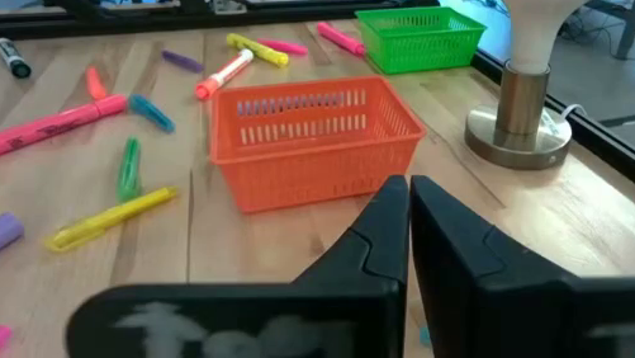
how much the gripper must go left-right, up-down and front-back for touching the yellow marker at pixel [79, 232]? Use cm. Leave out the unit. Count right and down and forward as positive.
(-21.2, 10.9, 13.6)
